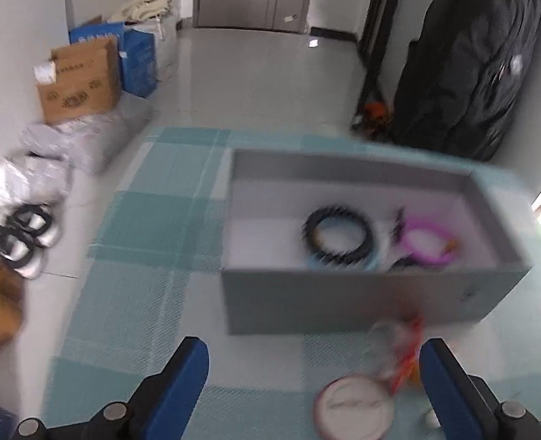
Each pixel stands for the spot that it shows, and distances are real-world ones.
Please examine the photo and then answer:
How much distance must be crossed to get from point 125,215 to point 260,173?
11.3 cm

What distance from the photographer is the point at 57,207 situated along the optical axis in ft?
2.724

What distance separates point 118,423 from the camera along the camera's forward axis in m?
0.062

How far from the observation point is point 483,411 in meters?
0.058

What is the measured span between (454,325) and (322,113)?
1.222 metres

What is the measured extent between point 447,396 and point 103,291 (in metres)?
0.202

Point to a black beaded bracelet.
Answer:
[338, 237]

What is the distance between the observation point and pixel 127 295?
196mm

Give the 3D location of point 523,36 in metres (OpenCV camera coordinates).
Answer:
(0.372, -0.306, 0.343)

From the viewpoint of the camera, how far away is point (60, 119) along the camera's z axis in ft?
2.986

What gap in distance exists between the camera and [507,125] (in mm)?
454

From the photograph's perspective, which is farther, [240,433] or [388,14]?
[388,14]

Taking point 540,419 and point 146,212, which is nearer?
point 540,419

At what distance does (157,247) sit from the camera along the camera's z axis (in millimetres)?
226

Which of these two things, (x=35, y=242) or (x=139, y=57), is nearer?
(x=35, y=242)

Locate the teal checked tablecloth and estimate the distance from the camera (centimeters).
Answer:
(141, 323), 18.4 centimeters

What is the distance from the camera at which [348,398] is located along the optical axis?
0.517 feet

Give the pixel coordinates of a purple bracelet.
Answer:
(426, 240)

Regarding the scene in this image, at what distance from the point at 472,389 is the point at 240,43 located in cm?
223.2

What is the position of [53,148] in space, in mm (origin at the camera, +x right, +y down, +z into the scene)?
(-696, -247, 878)

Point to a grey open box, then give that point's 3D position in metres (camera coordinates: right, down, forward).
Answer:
(367, 293), at (0.048, 0.037, 0.158)
